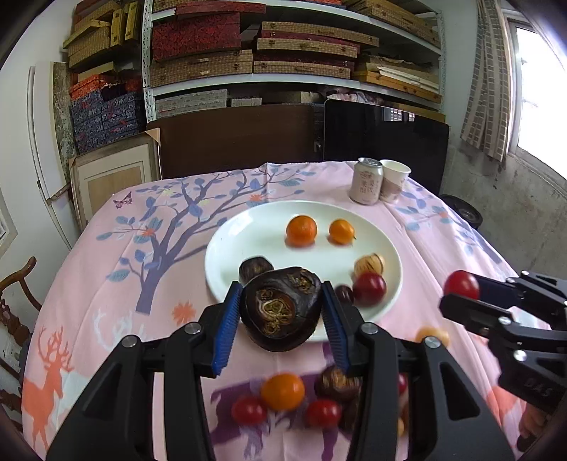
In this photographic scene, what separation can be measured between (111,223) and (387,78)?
143.1cm

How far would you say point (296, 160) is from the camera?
1.149m

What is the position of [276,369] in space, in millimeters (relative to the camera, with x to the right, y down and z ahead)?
(-3, 133, 185)

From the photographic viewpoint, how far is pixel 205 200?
44.0 centimetres

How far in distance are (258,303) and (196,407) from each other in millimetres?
63

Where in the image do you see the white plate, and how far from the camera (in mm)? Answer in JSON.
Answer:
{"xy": [248, 234], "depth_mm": 332}

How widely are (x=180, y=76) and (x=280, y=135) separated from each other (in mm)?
623

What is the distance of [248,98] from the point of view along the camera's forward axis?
39.02 inches

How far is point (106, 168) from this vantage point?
2.867ft

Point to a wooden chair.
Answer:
[21,273]

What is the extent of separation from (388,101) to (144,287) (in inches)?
60.56

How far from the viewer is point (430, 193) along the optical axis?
0.471 metres

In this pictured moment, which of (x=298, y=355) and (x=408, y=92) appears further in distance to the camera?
(x=408, y=92)

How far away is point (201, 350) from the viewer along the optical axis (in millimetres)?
68

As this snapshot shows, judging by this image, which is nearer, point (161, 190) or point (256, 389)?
point (256, 389)

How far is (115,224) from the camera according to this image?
1.227ft

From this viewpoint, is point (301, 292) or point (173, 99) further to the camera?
point (173, 99)

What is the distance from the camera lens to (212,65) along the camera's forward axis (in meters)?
0.791

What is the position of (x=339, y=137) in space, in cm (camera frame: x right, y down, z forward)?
(31.3, -50.4, 103.7)

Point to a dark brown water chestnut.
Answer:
(282,314)
